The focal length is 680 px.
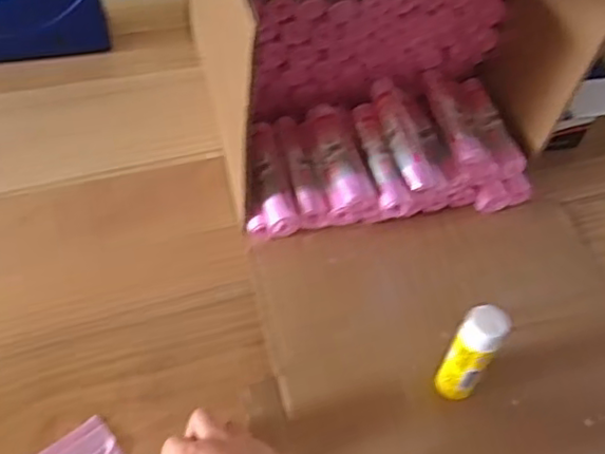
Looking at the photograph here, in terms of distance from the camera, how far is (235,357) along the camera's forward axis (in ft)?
1.936

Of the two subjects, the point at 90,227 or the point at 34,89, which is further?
the point at 34,89

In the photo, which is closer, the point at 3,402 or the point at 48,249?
the point at 3,402

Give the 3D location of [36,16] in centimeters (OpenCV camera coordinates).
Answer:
(-28.7, -22.7, 72.4)

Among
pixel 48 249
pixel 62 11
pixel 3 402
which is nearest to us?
pixel 3 402

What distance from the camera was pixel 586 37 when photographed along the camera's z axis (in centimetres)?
58.8

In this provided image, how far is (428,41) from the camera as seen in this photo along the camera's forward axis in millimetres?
673

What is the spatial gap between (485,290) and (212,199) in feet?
0.901

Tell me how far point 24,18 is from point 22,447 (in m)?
0.448

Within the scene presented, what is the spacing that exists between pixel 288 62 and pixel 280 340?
0.263 m

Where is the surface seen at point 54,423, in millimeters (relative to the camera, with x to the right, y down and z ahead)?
(-203, 161, 549)

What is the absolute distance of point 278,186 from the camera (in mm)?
629

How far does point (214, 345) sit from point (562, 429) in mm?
303

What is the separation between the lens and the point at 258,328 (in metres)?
0.607

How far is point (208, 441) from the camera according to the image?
459 mm

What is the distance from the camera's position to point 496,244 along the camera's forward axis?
674mm

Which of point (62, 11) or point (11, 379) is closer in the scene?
point (11, 379)

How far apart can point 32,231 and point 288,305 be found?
0.826 feet

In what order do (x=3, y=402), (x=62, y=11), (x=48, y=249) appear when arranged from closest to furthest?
(x=3, y=402) < (x=48, y=249) < (x=62, y=11)

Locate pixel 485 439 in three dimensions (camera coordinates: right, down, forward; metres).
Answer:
(0.150, 0.176, 0.570)

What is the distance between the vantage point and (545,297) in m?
0.640

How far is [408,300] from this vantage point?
0.639 meters

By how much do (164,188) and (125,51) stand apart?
229 mm
